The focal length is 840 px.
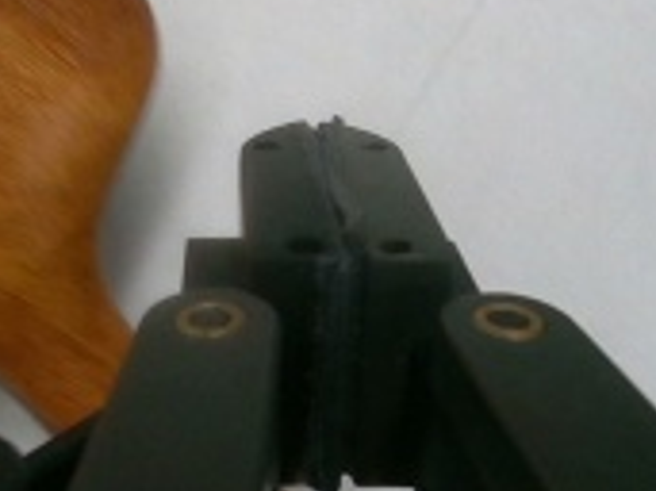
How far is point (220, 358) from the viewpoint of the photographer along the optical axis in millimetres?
73

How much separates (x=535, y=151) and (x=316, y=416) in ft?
0.318

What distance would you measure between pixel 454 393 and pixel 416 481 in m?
0.017

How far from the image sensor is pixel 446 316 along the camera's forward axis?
82 millimetres

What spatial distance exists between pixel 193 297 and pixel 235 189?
0.067m

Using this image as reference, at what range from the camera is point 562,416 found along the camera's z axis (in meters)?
0.069

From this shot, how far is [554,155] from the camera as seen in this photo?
170 millimetres

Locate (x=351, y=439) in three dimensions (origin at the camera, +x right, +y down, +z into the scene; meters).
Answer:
(0.002, 0.021, 0.090)

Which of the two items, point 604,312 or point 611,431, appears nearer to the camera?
point 611,431

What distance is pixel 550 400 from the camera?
7.1 cm

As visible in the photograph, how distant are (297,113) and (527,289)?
5.4cm

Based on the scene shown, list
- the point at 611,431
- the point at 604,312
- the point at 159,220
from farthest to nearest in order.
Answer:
the point at 604,312 → the point at 159,220 → the point at 611,431

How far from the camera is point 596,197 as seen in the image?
170 millimetres

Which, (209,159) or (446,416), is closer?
(446,416)

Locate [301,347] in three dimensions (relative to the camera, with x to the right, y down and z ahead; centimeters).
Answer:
(-0.3, 1.1, 8.8)

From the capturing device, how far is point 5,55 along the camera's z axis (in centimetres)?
10.2

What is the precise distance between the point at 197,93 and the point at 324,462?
83mm

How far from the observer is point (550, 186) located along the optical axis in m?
0.167

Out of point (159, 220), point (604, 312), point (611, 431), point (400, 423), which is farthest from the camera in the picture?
point (604, 312)

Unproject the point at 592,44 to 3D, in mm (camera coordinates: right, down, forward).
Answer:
(55, -42, 180)

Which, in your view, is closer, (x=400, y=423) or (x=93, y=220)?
(x=400, y=423)

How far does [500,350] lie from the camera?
0.254 ft
